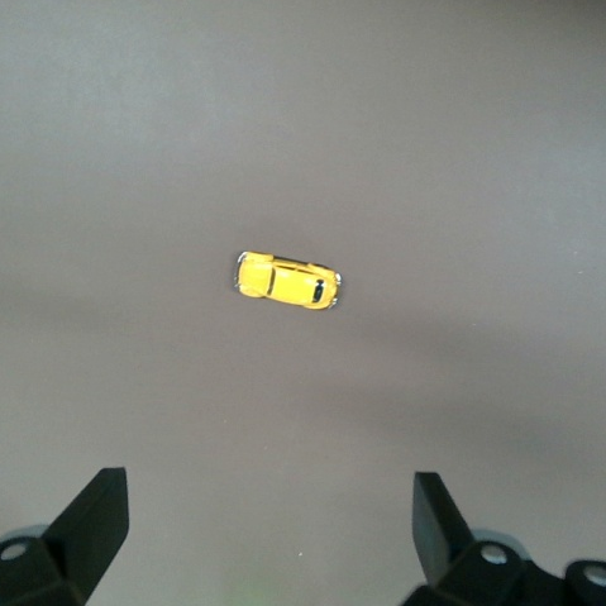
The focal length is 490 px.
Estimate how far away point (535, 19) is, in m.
0.476
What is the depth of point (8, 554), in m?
0.104
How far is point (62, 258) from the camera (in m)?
0.535
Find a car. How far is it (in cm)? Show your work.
Pixel: (289, 282)
Edge pixels: (237, 270), (338, 291)
Apparent span = √((338 − 237)² + (291 − 270)²) = 103 px
Actual span ≈ 11.0 cm
Distance = focal length × actual span / apparent span = 490 × 11.0 / 103 = 52.3 cm
